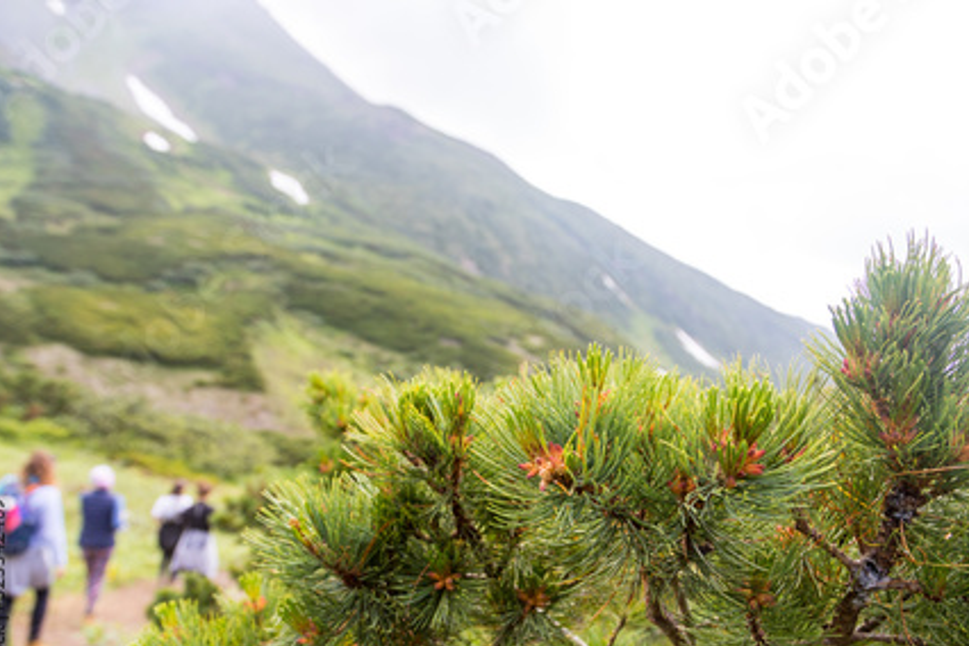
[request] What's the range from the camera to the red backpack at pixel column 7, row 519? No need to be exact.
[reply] I'd say 465 centimetres.
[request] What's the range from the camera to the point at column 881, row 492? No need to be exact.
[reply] I'd say 142 centimetres.
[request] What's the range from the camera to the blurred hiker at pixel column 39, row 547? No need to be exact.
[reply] I'd say 467 centimetres.
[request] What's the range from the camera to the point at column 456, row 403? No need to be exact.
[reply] I'd say 144 centimetres.
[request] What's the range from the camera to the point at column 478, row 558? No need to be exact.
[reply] I'd say 154 centimetres.
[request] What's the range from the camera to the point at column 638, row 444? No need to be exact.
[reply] I'd say 137 centimetres.
